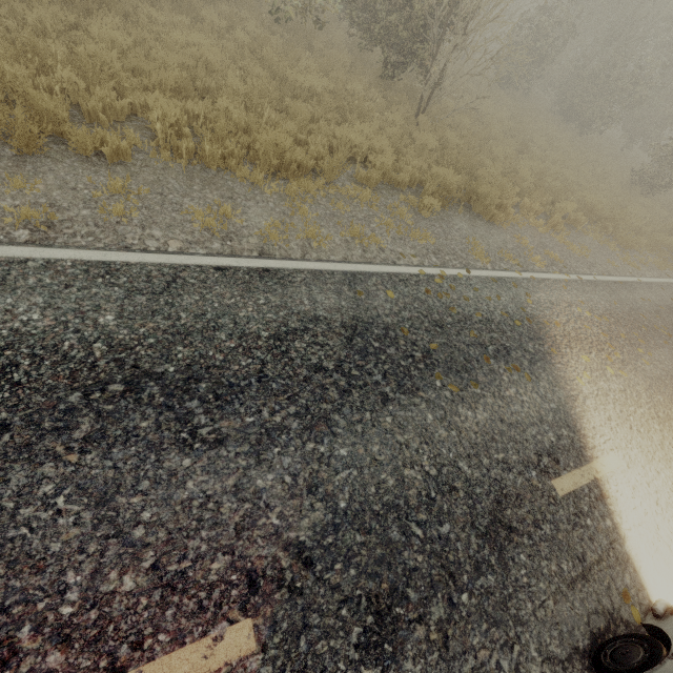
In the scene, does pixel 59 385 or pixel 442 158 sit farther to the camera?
pixel 442 158

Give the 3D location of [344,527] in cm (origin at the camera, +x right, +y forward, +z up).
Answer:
(7, 280, -159)

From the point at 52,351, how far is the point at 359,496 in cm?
291

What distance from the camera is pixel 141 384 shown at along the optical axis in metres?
2.92

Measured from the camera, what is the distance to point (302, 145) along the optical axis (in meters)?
7.45

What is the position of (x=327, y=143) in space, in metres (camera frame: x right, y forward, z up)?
(-0.20, 7.70, 4.42)

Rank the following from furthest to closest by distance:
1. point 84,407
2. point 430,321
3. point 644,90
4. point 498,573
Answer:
1. point 644,90
2. point 430,321
3. point 498,573
4. point 84,407

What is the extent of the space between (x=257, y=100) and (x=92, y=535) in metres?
8.14

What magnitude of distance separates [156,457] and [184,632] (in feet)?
3.72

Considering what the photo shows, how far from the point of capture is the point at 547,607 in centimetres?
304

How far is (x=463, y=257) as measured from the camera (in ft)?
22.8

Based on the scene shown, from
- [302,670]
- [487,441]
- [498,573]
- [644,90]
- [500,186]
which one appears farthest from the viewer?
[644,90]

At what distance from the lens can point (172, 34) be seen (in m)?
7.44

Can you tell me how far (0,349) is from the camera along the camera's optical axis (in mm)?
2703

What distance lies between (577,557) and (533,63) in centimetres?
2615

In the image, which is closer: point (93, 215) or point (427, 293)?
point (93, 215)

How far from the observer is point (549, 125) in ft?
65.5

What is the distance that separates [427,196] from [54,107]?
6529 millimetres

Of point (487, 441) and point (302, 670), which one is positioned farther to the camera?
point (487, 441)

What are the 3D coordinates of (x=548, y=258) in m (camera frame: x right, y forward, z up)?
(5.43, 8.62, 2.01)

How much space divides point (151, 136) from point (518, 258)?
7871 mm

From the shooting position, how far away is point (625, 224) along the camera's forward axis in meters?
11.9

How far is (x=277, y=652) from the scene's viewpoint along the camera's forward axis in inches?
86.7
